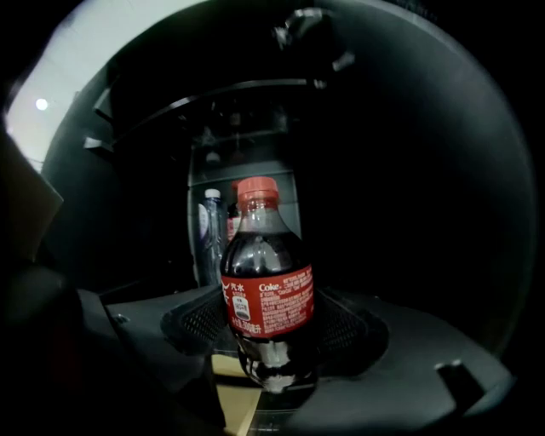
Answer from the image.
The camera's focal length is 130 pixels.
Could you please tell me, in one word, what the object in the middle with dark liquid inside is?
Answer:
Bottle
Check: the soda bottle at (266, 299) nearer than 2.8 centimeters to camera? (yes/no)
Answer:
No.
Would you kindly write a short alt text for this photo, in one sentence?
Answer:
A bottle of Coke with a red cap and label stands in front of a dark gripper, with more bottles behind it.
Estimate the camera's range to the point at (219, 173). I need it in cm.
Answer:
31.3
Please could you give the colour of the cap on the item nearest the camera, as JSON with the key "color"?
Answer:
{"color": "red"}
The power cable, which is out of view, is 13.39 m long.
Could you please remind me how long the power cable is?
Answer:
It is 13.39 m long.
